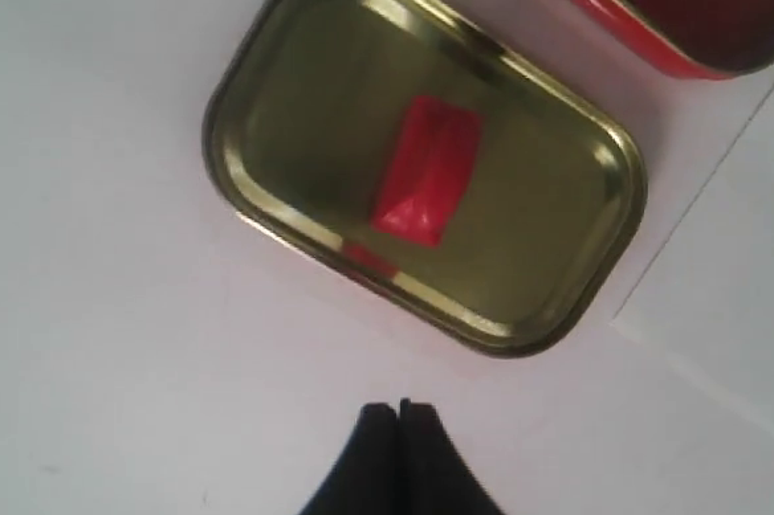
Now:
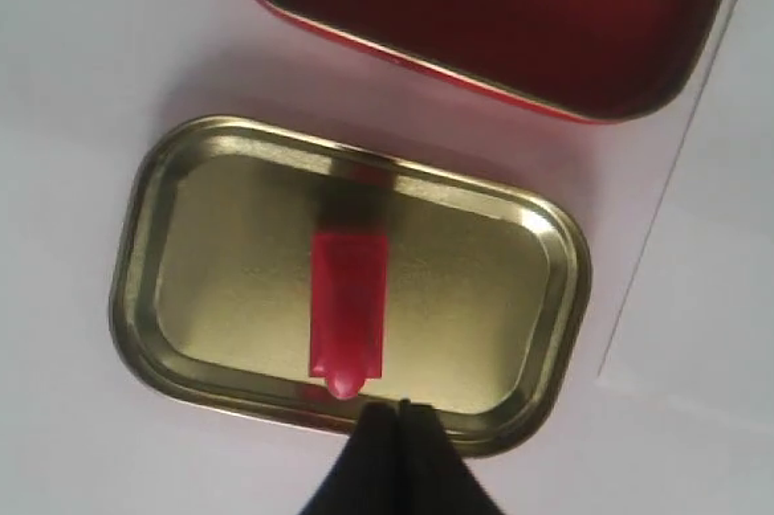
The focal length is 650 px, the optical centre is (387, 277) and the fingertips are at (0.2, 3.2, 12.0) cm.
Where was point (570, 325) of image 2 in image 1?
[607, 260]
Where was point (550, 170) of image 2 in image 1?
[630, 112]
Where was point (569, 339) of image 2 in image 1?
[602, 273]
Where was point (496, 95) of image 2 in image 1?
[612, 18]
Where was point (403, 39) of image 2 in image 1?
out of view
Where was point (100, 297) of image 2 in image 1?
[200, 99]
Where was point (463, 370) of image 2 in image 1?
[503, 274]
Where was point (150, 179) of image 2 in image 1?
out of view
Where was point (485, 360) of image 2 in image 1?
[525, 271]
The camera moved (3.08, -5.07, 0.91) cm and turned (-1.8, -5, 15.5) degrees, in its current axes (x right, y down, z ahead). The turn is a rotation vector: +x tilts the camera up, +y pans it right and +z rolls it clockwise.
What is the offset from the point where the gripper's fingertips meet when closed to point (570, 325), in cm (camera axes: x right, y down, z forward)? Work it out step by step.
In image 1: (607, 260)
Lens distortion: small
Without the rotation = (607, 260) rotated by (1.8, 5, -15.5) degrees = (656, 171)
Disparity in y = 171 − 325 = -154 px
Pixels from centre = 171 − 277 = -106 px
Depth = (focal length × move down − pixels from centre × move ahead) ÷ disparity = (650 × (-5.07) − (-106) × 0.91) ÷ (-154) = (-3295.5 − (-96.46)) ÷ (-154) = -3199.04 ÷ (-154) = 20.8 cm
Right of the camera = (x − centre x) × depth ÷ focal length = (570 − 387) × 20.8 ÷ 650 = 5.9 cm
Down from the camera = (y − centre y) × depth ÷ focal length = (325 − 277) × 20.8 ÷ 650 = 1.5 cm
Offset = (right, down, depth) − fingertips = (5.9, 1.5, 20.8) − (0.2, 3.2, 12.0) = (5.7, -1.7, 8.8) cm
Would closing now pinch that exact spot? no
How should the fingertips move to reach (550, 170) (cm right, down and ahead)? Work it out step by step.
In image 1: (630, 112)
Lens distortion: small
Without the rotation = (630, 112) rotated by (1.8, 5, -15.5) degrees = (640, 15)
Disparity in y = 15 − 170 = -155 px
Pixels from centre = 15 − 277 = -262 px
Depth = (focal length × move down − pixels from centre × move ahead) ÷ disparity = (650 × (-5.07) − (-262) × 0.91) ÷ (-155) = (-3295.5 − (-238.42)) ÷ (-155) = -3057.08 ÷ (-155) = 19.7 cm
Right of the camera = (x − centre x) × depth ÷ focal length = (550 − 387) × 19.7 ÷ 650 = 4.9 cm
Down from the camera = (y − centre y) × depth ÷ focal length = (170 − 277) × 19.7 ÷ 650 = -3.2 cm
Offset = (right, down, depth) − fingertips = (4.9, -3.2, 19.7) − (0.2, 3.2, 12.0) = (4.7, -6.4, 7.7) cm
Would closing now pinch that exact spot? no
